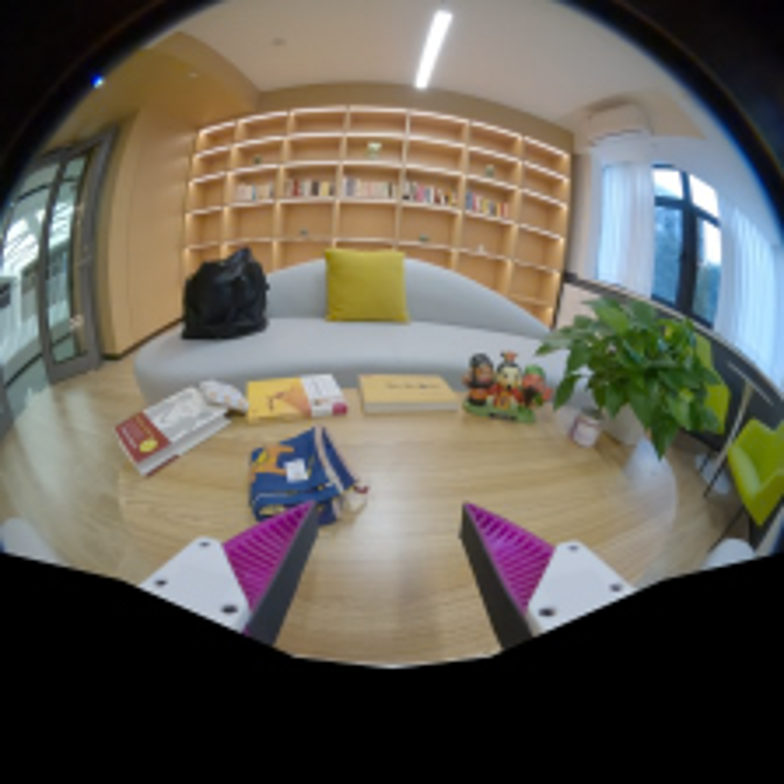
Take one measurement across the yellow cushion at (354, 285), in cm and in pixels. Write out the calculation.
True size ≈ 37.5 cm
Opposite edges: (327, 285), (404, 285)
Size in the image = 404 - 327 = 77 px
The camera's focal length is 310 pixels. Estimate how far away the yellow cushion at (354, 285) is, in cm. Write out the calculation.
Distance from the camera = focal length * true size / size in the image = 310 * 37.5 / 77 = 151.0 cm
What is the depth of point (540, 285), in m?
3.040
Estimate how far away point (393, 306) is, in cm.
145.3
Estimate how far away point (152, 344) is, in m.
0.969
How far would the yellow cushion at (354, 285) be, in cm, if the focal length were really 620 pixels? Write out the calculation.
Distance from the camera = focal length * true size / size in the image = 620 * 37.5 / 77 = 301.9 cm
